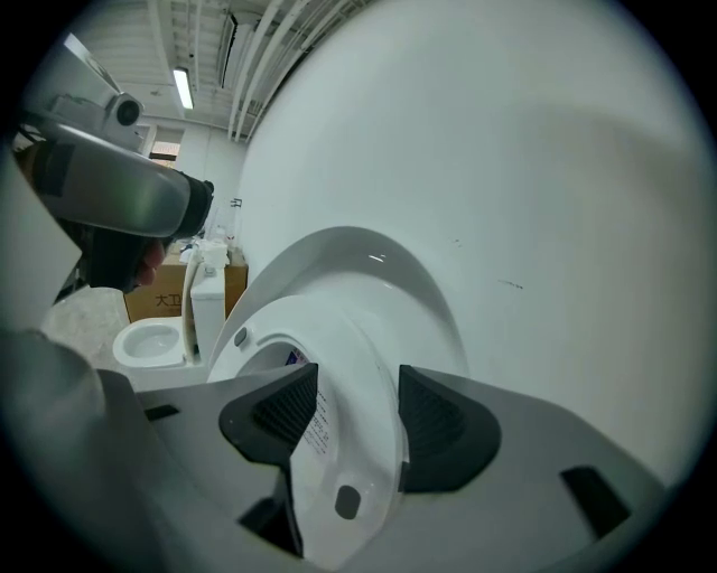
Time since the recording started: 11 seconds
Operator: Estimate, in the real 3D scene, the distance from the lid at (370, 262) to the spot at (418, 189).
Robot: 11.1 centimetres
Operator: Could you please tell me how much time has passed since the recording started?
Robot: It has been 11 seconds since the recording started.
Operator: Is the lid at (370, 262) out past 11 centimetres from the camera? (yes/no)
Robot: yes
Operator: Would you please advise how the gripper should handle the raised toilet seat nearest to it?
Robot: Please grip the seat gently by its edge and lower it slowly so that it doesn't slam.
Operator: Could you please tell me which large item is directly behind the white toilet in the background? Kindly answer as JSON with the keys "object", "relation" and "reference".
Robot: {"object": "cardboard box", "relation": "behind", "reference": "white toilet"}
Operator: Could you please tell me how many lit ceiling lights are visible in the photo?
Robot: One lit light
